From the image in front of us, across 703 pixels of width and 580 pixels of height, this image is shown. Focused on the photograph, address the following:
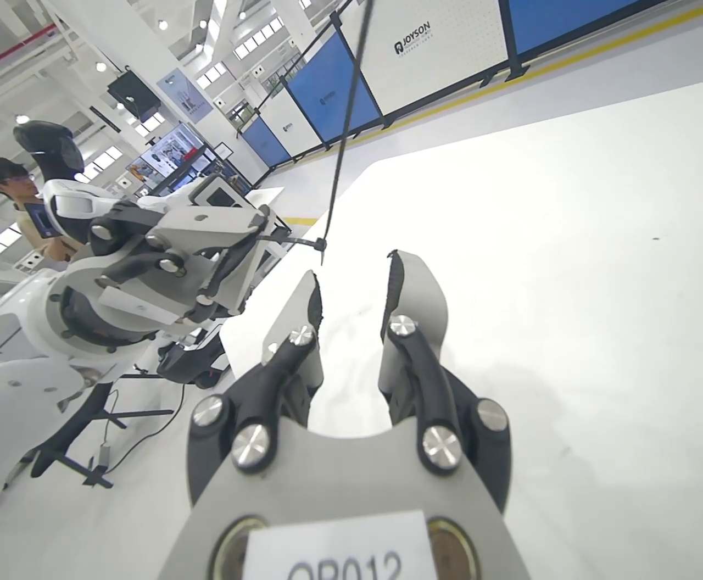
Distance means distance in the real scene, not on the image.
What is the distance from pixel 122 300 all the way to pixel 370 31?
2.980m

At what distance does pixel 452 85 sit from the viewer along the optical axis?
2.148 m

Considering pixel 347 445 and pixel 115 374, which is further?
pixel 115 374

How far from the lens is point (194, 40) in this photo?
4461 millimetres

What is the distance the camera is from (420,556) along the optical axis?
42 mm

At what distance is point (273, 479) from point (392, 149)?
2607 millimetres

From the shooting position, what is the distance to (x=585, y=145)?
0.295 metres

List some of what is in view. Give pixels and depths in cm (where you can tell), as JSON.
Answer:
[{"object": "zip tie", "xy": [344, 138]}, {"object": "tabletop", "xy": [549, 230], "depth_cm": 25.4}]

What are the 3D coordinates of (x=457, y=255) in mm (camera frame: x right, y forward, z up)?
(125, 303, 26)

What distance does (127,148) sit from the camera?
427.1cm

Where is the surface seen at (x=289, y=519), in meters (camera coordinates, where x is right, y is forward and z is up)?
(-0.012, 0.046, -0.046)

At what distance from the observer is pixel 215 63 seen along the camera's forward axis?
451.2cm

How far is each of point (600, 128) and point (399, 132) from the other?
2.490m

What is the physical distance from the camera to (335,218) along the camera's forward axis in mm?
573

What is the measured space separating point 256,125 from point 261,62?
1.765m

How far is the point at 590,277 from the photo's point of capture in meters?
0.207

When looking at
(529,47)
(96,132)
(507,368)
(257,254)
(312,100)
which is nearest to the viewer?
(257,254)

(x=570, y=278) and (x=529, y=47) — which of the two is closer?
(x=570, y=278)
